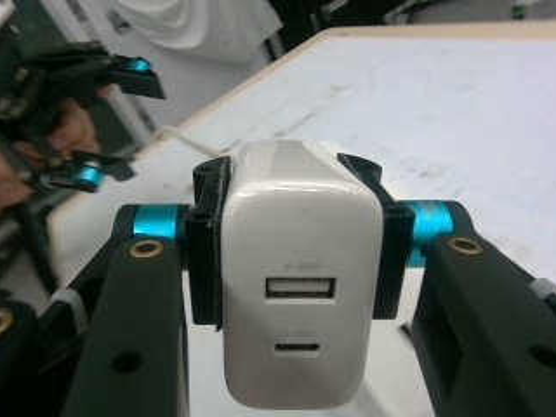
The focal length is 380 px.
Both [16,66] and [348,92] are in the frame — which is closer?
[16,66]

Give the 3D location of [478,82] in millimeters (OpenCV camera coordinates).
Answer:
(184, -116, 358)

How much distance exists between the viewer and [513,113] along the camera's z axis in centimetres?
30.6

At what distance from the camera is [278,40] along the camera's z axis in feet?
6.677

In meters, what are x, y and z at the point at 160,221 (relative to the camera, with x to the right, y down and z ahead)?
(-0.028, 0.003, 0.089)

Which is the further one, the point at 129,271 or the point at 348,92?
the point at 348,92

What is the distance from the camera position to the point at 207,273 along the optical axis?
3.38 inches

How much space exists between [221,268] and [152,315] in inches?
0.92

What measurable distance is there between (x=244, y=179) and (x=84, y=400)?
0.048m

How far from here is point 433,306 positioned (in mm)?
78

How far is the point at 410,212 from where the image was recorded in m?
0.087

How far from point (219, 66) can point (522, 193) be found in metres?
2.005

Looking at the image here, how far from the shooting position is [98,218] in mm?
451

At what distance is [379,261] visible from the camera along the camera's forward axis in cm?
8.2

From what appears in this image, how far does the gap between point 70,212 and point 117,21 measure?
163.1cm

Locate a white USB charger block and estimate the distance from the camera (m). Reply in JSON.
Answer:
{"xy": [294, 287], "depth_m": 0.081}

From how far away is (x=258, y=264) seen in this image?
0.079m
